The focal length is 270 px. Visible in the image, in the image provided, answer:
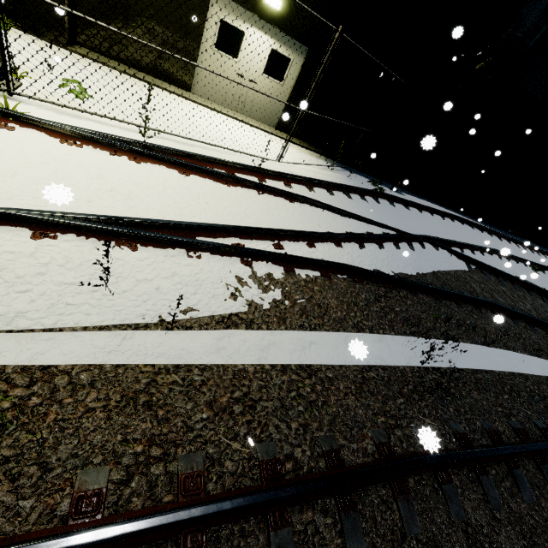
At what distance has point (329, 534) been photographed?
2188 mm

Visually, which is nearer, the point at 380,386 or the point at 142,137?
the point at 380,386

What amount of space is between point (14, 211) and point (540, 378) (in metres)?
9.18

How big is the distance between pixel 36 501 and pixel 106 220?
2526 mm

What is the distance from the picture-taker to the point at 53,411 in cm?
202

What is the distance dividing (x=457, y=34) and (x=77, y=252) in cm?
581

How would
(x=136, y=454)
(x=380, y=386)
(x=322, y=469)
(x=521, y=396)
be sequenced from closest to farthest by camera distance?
(x=136, y=454) → (x=322, y=469) → (x=380, y=386) → (x=521, y=396)

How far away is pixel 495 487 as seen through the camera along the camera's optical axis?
3.17 metres

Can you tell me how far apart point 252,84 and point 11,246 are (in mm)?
8680

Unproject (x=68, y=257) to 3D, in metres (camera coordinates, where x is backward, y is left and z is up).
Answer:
(-2.81, 2.11, 0.17)

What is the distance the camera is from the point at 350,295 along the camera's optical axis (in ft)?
15.2

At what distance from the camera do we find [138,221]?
3.32 metres

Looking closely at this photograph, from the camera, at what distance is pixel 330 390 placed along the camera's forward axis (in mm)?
3217

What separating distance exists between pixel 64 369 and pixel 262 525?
6.52 feet

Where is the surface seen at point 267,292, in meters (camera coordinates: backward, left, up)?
(-3.83, 0.09, -0.26)

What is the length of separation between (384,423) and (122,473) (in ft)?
8.75

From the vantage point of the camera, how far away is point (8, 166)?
3279 mm

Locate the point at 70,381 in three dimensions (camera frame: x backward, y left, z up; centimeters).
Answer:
(-222, 165, -87)

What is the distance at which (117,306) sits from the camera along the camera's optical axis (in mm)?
2777

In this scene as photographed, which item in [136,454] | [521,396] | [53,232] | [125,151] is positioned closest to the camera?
[136,454]

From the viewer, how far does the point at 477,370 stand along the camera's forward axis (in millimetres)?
4961

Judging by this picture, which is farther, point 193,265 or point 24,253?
point 193,265

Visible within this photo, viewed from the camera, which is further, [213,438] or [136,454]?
[213,438]
